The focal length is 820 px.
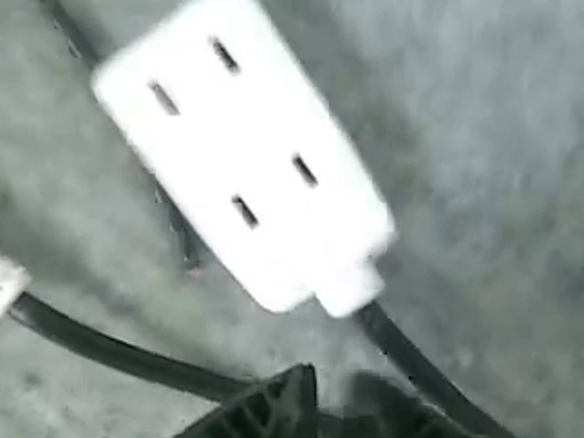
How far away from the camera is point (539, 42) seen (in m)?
0.152

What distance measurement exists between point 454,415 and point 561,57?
0.073 metres

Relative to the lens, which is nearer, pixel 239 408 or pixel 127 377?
pixel 239 408

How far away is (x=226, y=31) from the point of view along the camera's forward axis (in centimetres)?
13.5

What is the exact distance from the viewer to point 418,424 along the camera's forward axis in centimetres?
11.6

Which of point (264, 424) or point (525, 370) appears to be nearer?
point (264, 424)

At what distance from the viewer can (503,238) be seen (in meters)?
0.158

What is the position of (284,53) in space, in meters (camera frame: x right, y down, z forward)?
(-0.001, -0.027, 0.135)

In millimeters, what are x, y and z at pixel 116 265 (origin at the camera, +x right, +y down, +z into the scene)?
(-33, 9, 159)

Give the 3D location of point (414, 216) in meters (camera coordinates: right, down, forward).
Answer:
(0.024, -0.001, 0.158)

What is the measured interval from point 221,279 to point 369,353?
0.108 feet

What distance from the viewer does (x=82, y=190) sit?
0.511 feet

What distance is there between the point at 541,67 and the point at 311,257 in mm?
57

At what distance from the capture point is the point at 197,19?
13.5 centimetres

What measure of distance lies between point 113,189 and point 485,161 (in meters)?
0.070

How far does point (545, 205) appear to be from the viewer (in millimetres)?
157

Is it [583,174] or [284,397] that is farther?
[583,174]

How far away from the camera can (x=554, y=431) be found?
0.543ft

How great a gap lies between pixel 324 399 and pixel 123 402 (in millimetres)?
40

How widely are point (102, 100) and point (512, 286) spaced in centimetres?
8.5

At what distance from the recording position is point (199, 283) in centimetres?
16.0
